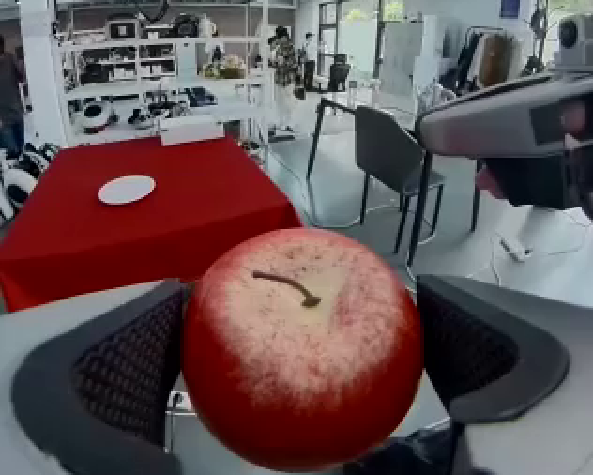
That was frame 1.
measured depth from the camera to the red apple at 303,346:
0.09 m.
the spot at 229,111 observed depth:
2.79 m.
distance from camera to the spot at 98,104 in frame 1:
2.26 m.
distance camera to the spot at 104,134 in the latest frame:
2.23 m.
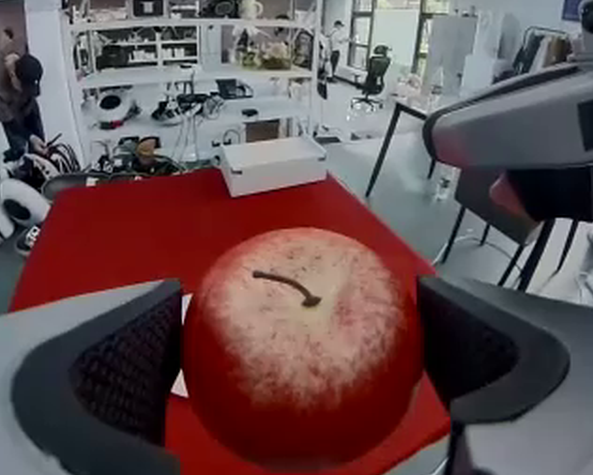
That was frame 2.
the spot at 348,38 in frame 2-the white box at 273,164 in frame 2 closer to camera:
The white box at 273,164 in frame 2.
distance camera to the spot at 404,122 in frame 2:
3.42 m.
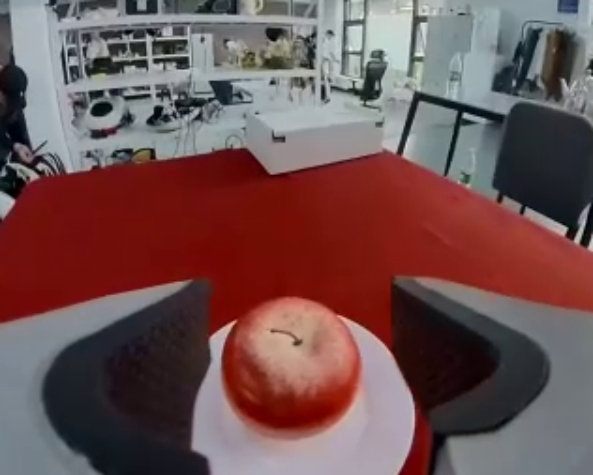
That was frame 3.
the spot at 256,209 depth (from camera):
0.39 m.
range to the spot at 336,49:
4.76 m.
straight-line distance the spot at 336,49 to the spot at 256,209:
5.77 m.
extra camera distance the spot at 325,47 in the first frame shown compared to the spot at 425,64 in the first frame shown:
1.43 m.
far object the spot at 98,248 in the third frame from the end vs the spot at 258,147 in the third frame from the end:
The spot at 258,147 in the third frame from the end.
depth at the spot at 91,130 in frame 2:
1.84 m.
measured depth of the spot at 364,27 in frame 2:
4.42 m.
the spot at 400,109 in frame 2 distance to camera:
1.52 m.
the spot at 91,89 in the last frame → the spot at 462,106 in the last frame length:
2.28 m.
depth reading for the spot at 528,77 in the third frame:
2.60 m.
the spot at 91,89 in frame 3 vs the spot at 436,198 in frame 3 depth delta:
1.08 m.
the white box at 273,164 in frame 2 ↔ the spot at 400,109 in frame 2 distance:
1.27 m.
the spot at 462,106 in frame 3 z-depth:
1.13 m.
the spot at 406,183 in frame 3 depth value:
0.45 m.
